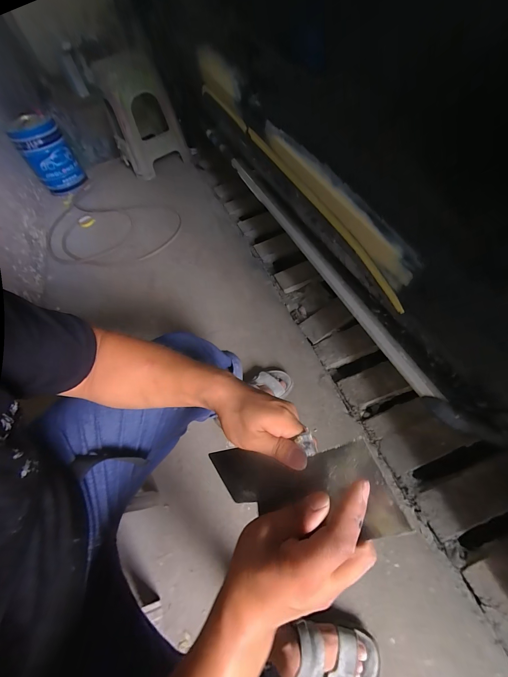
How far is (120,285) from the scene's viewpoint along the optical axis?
4.155 ft

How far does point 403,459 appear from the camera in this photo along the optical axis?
2.535ft

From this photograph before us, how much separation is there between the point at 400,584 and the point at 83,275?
1599 mm

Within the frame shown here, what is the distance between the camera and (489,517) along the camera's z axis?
657mm

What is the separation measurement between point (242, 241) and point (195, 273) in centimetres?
28.9

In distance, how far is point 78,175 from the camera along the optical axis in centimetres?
162.0

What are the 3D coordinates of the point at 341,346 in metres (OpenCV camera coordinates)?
(0.327, 0.029, 0.996)

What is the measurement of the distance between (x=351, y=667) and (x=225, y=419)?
61.6cm

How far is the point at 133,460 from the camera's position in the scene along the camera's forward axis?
0.388 m

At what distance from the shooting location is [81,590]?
288 mm

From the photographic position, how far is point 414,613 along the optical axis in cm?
56.4

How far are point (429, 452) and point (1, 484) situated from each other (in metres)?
0.925

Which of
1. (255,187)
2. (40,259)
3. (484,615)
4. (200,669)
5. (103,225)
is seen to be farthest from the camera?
(103,225)

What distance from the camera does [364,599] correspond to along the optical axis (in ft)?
1.897

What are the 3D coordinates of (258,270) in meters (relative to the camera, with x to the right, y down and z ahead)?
(0.021, -0.302, 1.193)

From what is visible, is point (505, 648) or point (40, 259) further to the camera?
point (40, 259)

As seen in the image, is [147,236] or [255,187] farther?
[147,236]

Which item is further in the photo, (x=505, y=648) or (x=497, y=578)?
(x=497, y=578)

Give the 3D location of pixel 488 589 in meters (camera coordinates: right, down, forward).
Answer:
(0.522, 0.559, 0.595)

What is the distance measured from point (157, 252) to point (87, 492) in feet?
3.719

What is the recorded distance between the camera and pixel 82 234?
1431 millimetres

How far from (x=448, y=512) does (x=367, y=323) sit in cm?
52.9

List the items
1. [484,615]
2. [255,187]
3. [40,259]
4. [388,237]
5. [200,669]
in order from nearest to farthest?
[200,669], [388,237], [484,615], [255,187], [40,259]
